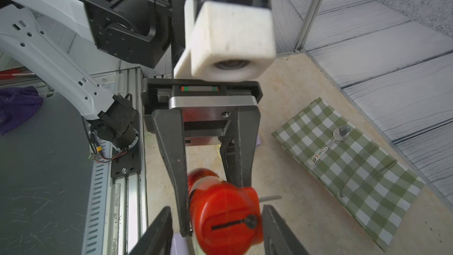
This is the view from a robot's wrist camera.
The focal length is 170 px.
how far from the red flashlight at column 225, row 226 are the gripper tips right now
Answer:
About 0.3 inches
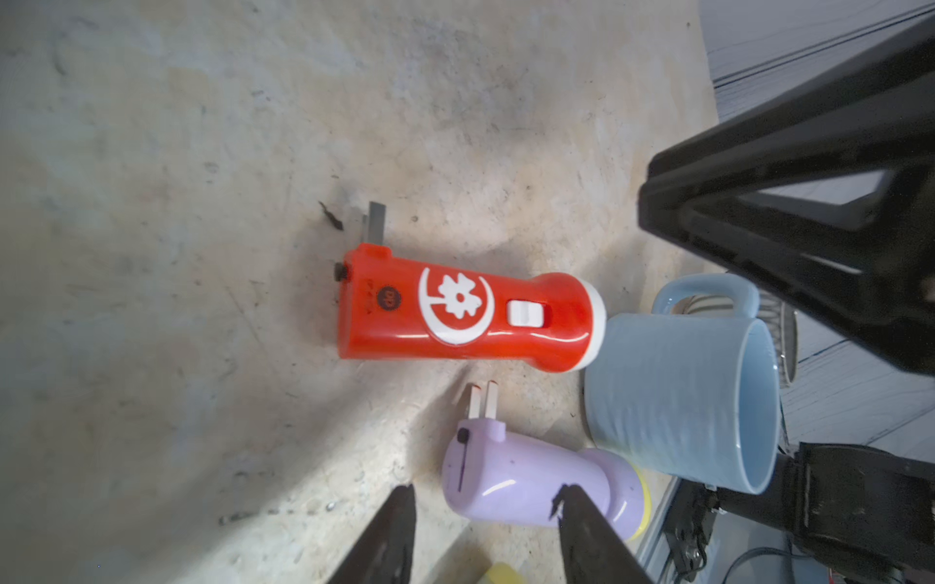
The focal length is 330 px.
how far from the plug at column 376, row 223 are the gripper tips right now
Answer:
About 3.8 inches
